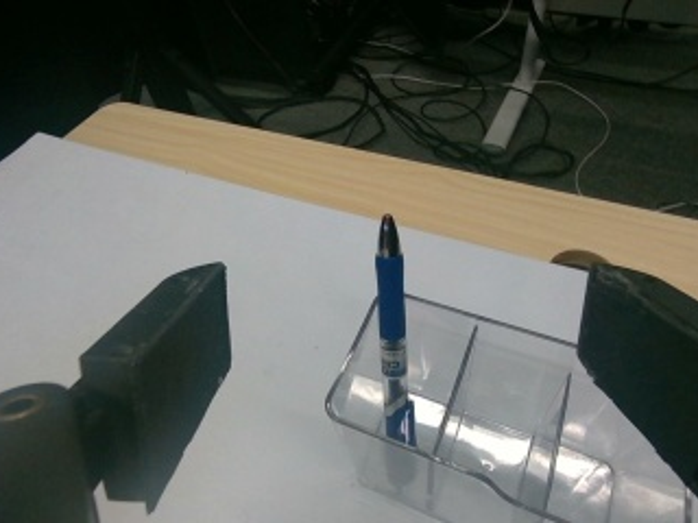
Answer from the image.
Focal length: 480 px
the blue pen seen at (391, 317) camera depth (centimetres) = 19.7
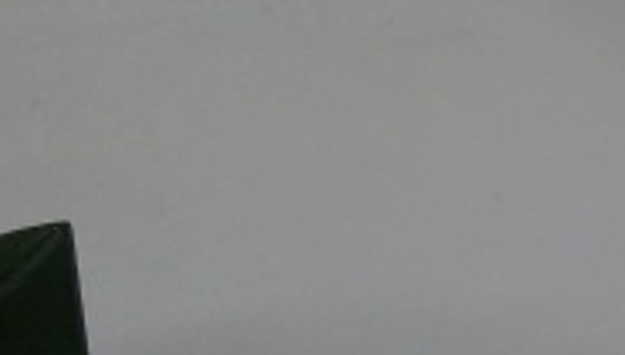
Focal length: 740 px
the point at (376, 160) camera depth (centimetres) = 22.3
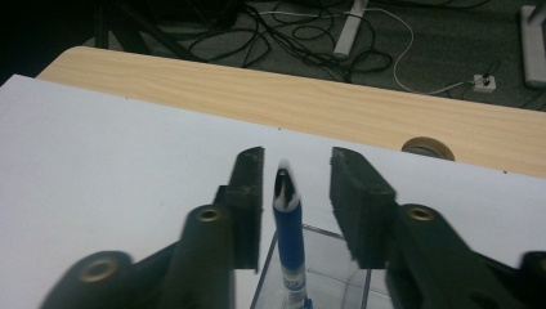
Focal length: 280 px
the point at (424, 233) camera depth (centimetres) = 6.2
